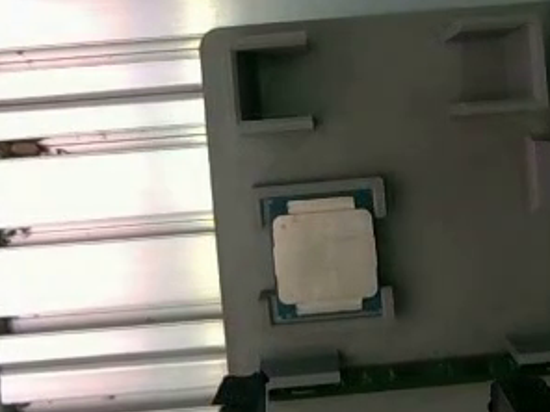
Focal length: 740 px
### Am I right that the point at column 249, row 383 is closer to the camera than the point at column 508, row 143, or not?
Yes

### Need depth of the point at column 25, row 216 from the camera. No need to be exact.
34 cm

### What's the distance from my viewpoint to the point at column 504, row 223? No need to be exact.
32 cm

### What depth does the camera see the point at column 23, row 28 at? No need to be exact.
33 cm

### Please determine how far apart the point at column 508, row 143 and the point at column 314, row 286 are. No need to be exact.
11 cm

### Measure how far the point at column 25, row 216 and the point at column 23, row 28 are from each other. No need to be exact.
8 cm

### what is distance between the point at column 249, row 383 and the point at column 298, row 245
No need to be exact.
17 cm

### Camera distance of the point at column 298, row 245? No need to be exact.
32 cm

